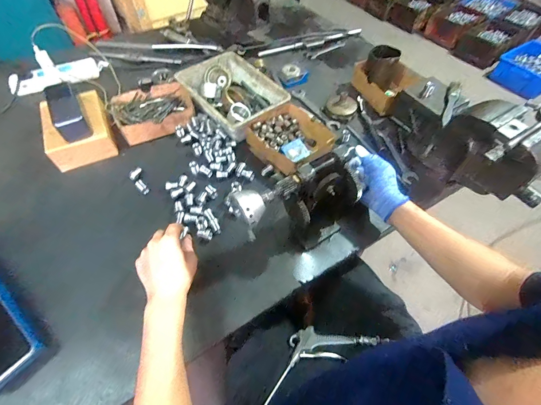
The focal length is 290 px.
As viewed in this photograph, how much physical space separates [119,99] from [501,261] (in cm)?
81.7

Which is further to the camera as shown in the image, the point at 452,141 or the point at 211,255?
the point at 452,141

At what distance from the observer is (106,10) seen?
75.85 inches

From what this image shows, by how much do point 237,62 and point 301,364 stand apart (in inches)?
28.10

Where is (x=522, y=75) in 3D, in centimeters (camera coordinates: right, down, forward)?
(167.7, -84.6, 192.8)

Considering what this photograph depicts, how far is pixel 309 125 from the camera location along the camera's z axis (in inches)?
26.21

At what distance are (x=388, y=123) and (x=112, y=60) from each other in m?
0.805

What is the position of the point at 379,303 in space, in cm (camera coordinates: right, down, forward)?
(22.7, 20.9, 60.1)

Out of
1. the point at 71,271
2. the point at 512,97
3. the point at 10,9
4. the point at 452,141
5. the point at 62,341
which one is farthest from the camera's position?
the point at 512,97

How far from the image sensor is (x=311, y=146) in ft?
2.223

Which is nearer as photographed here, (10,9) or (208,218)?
(208,218)

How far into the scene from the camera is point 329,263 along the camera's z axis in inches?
20.18

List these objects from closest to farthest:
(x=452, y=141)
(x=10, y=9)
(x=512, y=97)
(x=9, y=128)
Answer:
(x=452, y=141), (x=9, y=128), (x=10, y=9), (x=512, y=97)

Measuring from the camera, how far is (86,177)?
60.0 cm

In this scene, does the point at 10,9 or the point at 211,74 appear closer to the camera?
the point at 211,74

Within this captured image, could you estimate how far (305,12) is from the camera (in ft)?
3.675

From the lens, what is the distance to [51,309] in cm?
44.0

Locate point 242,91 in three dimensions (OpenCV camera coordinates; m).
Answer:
(-0.070, -0.281, 0.734)

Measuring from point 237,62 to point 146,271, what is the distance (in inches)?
23.37

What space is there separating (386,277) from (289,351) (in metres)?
0.758

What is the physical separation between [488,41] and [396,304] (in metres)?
2.455

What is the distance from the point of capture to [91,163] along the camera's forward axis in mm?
630

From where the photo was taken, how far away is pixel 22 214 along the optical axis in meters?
0.565
